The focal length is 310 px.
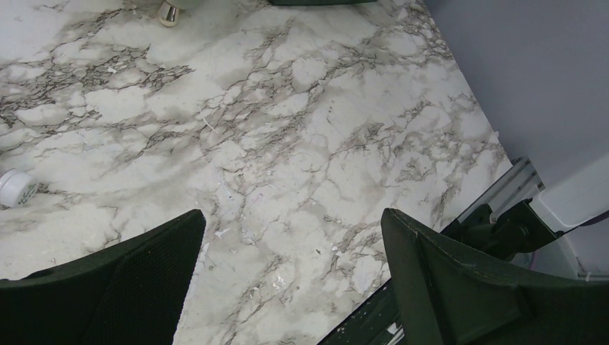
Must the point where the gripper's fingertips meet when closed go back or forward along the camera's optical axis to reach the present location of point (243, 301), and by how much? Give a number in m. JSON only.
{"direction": "forward", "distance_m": 0.205}

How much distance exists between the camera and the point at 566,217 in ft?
1.32

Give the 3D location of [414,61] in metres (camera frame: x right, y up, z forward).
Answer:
(0.211, 0.228, 0.614)

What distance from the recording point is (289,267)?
1.277 ft

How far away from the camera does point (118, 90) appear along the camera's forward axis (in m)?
0.35

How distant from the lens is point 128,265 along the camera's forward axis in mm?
86

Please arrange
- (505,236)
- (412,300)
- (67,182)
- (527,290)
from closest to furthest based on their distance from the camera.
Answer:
1. (527,290)
2. (412,300)
3. (67,182)
4. (505,236)

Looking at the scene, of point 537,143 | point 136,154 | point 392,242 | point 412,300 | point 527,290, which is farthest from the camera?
point 537,143

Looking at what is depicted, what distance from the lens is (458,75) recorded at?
67.4 cm

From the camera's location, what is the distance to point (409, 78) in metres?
0.59

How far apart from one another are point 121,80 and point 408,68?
486 millimetres

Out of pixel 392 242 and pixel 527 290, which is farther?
pixel 392 242

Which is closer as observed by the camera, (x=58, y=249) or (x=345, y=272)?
(x=58, y=249)

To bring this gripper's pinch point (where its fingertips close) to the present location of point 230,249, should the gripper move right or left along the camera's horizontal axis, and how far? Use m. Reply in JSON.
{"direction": "left", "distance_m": 0.083}

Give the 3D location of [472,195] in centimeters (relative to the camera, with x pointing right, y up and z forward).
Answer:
(31.6, -3.6, 59.0)

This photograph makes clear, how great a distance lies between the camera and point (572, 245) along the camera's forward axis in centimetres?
69.8

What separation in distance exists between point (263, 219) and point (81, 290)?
0.32 meters

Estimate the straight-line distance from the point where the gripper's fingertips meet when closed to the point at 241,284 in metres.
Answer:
0.24

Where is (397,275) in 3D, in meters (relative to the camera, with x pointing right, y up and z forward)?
(0.037, -0.040, 0.127)

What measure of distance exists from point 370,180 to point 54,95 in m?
0.41

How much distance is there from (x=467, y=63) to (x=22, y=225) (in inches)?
32.01

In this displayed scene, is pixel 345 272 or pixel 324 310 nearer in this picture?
pixel 324 310

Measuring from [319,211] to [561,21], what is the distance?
56.6 cm

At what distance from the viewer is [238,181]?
0.39m

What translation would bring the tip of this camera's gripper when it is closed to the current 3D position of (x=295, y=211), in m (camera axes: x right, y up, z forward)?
(-0.008, -0.028, 0.264)

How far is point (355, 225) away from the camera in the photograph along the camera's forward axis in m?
0.45

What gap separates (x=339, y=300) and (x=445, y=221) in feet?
0.83
